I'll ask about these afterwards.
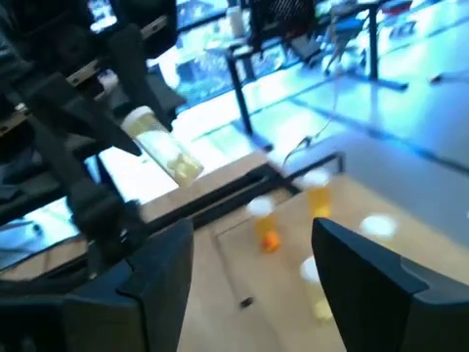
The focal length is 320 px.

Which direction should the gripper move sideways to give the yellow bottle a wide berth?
left
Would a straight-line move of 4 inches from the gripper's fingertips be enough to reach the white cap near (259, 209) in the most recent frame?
nope
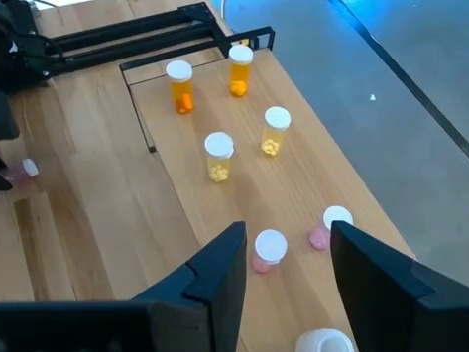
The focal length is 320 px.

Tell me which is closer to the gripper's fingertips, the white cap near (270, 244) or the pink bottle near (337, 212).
white cap
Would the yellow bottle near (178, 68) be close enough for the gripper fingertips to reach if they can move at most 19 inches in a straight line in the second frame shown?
yep
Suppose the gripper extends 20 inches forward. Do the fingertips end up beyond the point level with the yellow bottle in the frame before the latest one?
yep
